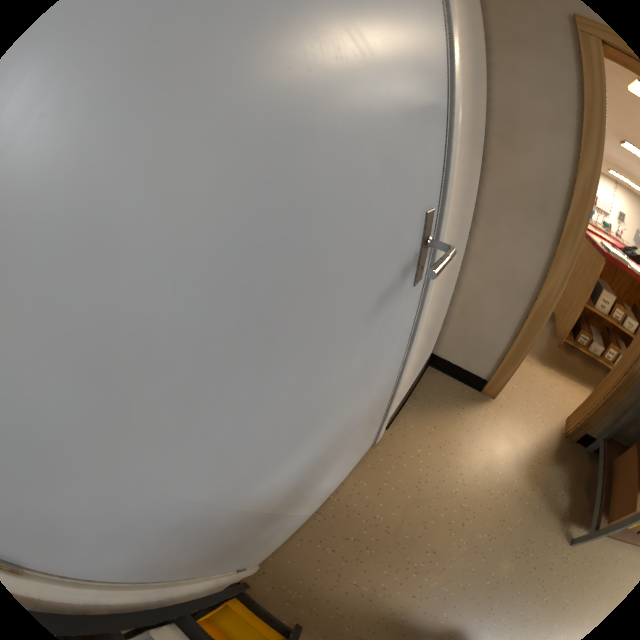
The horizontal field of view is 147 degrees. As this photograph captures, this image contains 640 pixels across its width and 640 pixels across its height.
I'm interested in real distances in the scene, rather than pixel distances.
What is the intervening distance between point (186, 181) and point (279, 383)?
0.609 feet

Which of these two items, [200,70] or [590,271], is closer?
[200,70]

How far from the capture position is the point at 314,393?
29.9 cm

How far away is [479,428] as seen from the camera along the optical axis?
1087mm

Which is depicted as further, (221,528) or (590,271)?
(590,271)

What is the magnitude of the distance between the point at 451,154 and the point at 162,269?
1.593 ft

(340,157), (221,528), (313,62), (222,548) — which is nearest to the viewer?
(313,62)

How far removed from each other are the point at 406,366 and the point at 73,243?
30.11 inches

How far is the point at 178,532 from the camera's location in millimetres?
183

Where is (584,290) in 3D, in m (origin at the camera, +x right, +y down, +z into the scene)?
(2.176, -0.243, 1.202)

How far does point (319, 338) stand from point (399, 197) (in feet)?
0.64

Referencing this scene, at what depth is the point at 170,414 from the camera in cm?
13.8

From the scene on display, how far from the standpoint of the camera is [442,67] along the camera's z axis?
0.711 feet

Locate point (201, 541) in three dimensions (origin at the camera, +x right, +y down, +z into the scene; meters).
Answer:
(-0.173, 0.324, 0.231)

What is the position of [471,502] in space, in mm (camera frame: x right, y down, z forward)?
(707, 851, 787)

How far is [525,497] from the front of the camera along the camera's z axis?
28.21 inches

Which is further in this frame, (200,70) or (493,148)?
(493,148)

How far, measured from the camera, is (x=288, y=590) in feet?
1.82

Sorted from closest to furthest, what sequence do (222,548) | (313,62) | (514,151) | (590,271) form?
(313,62) < (222,548) < (514,151) < (590,271)

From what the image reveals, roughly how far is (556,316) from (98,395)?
302.7 centimetres

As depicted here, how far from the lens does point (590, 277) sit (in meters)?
1.12

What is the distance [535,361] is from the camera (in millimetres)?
1393

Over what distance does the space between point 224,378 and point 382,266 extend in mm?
230
